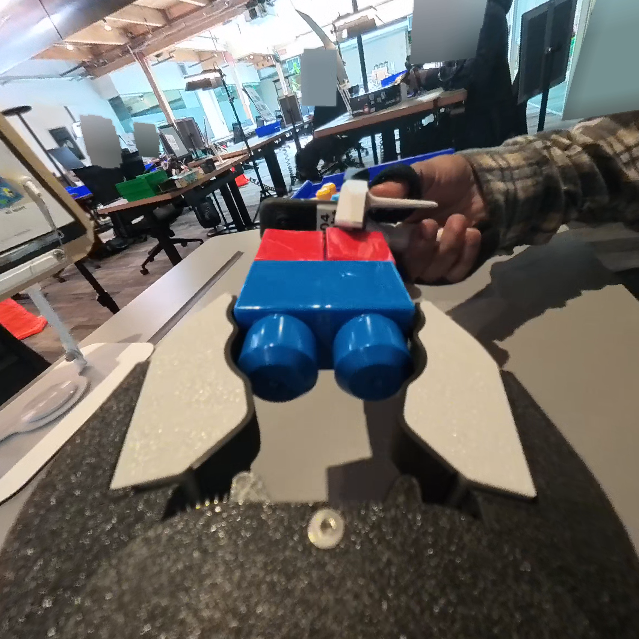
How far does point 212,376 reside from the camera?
8.4cm

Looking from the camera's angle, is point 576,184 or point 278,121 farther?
point 278,121

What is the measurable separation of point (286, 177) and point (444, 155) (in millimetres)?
5031

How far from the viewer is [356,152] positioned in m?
4.349

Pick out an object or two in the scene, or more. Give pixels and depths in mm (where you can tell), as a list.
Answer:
- blue two-stud block [322, 292]: 113 mm
- grey table [554, 349]: 265 mm
- plaid sleeve [574, 178]: 268 mm
- blue bin [313, 189]
- white stand [47, 389]: 411 mm

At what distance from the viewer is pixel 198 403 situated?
2.99 inches

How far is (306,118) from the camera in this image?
3.772m

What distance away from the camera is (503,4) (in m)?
1.390

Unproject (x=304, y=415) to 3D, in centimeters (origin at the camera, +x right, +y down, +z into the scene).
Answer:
(-1.4, 8.9, 28.1)

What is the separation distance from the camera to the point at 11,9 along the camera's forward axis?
12.645 feet

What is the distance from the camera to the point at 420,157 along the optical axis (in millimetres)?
543

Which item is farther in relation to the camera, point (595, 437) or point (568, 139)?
point (568, 139)

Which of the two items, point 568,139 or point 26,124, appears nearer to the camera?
point 568,139

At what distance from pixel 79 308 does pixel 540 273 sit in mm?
3451

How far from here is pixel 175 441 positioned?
0.067 meters

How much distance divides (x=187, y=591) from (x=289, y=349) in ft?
0.194

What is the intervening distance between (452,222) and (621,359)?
0.182m

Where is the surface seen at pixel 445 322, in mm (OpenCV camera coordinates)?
(45, 1, 107)
